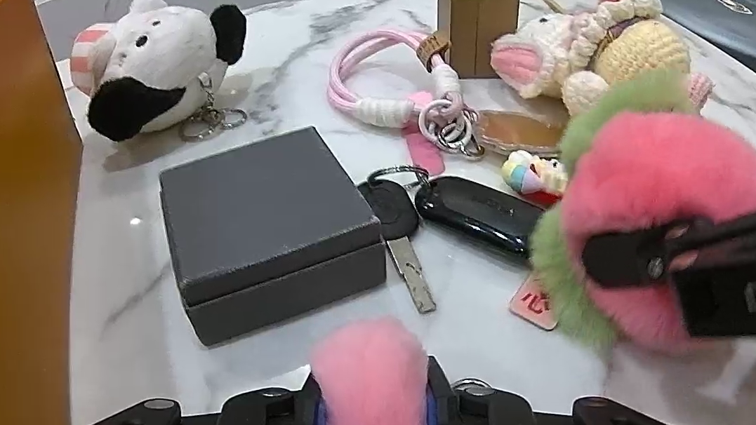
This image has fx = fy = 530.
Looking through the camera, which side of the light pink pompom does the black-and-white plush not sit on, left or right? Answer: Right
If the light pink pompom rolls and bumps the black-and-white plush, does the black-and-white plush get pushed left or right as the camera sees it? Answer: Left
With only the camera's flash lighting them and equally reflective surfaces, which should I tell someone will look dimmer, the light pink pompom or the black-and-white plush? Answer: The black-and-white plush
